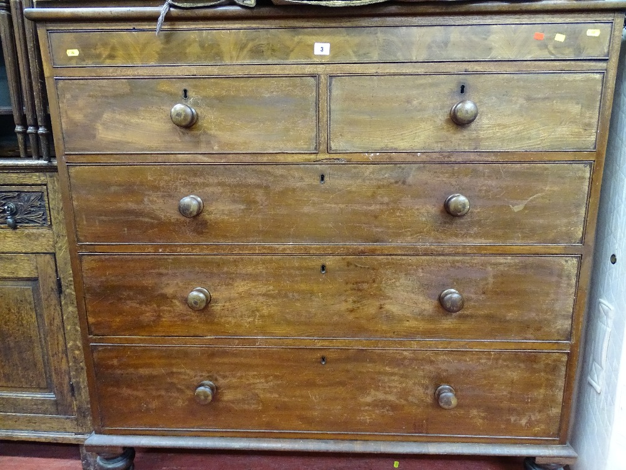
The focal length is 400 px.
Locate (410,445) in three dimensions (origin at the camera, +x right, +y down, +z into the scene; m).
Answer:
(0.28, 0.60, 1.13)

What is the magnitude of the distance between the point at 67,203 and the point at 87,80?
0.32 metres

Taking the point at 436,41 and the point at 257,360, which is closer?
the point at 436,41

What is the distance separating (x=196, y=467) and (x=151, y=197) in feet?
2.99

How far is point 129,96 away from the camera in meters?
0.99

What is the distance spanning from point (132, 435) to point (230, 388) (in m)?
0.34

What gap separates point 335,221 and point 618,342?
0.82 metres

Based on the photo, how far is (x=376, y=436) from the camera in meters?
1.15

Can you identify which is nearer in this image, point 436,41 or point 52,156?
point 436,41

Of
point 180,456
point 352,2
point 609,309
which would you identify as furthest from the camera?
point 180,456

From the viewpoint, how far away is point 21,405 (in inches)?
49.9

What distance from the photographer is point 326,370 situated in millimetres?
1122

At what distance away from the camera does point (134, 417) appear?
1173mm

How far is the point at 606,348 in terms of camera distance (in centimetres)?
109

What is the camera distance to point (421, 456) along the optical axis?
1346 mm

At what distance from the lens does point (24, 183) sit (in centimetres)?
114

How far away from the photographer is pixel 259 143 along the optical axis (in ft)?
3.27

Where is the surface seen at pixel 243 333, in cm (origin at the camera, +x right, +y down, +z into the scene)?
(-20, 28, 111)

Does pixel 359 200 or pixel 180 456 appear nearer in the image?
pixel 359 200

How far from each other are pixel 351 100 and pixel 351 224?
308 millimetres

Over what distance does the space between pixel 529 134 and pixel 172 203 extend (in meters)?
0.92

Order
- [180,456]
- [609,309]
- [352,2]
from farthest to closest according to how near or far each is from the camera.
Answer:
[180,456]
[609,309]
[352,2]

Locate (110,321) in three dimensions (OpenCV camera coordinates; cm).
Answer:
(-57, 24, 111)
